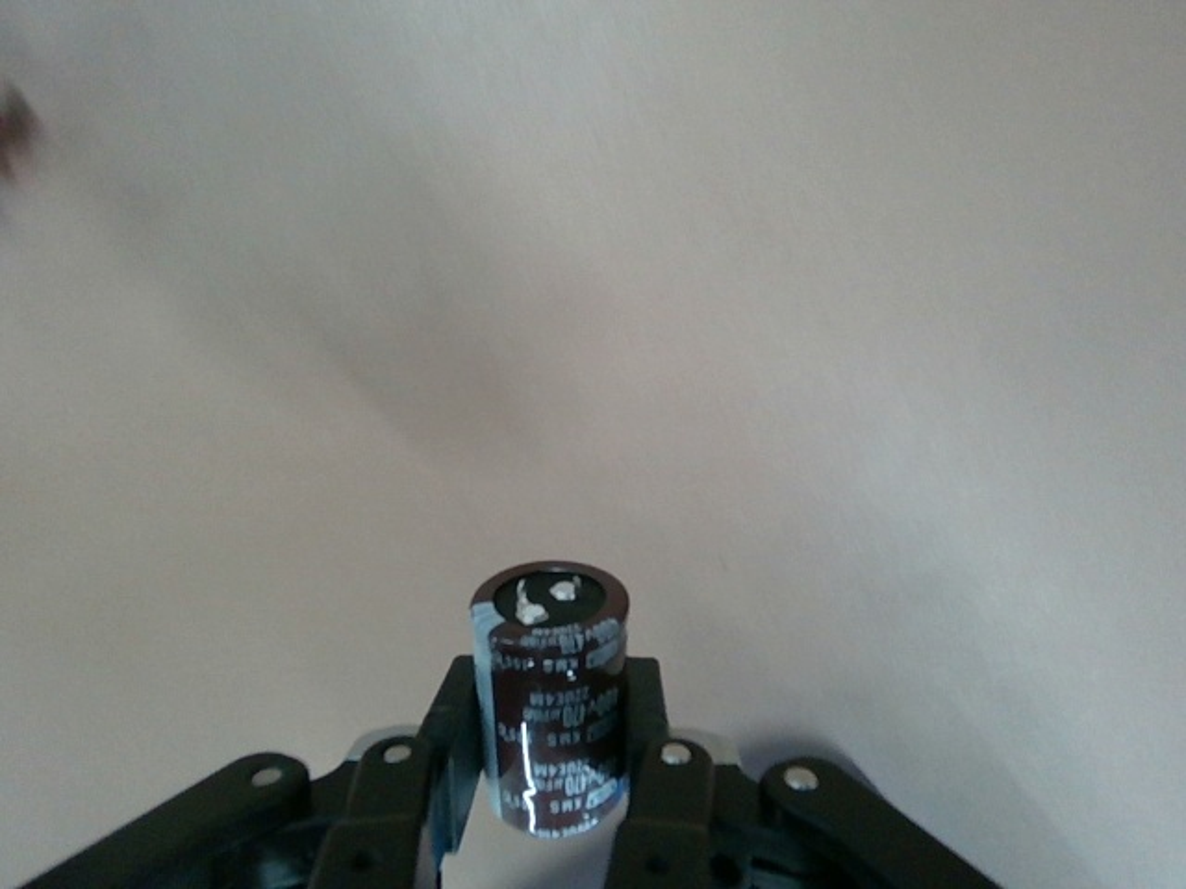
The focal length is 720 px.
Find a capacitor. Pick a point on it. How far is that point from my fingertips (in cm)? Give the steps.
Where the fingertips would meet: pixel (553, 723), depth ≈ 16.4 cm
Capacitor: pixel (551, 695), depth ≈ 12.9 cm
Forward = object depth - fingertip depth = 12.9 - 16.4 = -3.5 cm
Right of the fingertips ≈ 0.2 cm
Down from the fingertips ≈ -1.8 cm
Distance = √(forward² + right² + down²) = √((-3.5)² + 0.2² + (-1.8)²) = 3.9 cm
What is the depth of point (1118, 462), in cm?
24.6
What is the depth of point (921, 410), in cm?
24.7
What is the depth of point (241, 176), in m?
0.24
